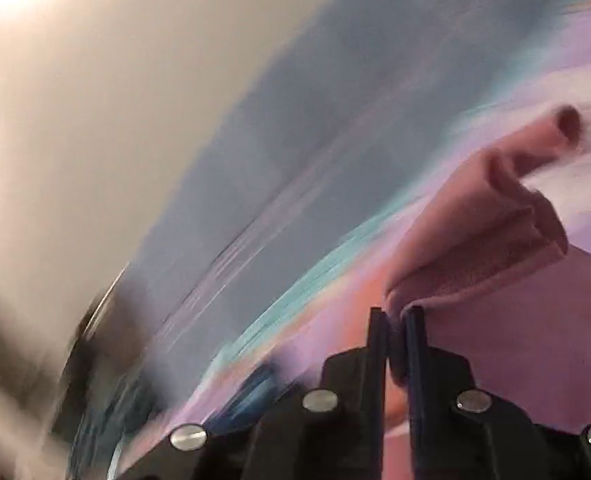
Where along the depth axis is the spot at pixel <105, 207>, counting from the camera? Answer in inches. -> 56.3 in.
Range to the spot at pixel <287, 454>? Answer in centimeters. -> 6.8 cm.
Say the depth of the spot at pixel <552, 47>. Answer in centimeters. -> 49.2 cm.
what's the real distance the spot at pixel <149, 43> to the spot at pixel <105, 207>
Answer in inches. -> 23.0 in.
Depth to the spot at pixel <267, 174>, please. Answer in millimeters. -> 1021 mm.
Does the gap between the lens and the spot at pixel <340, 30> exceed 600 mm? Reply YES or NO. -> YES.
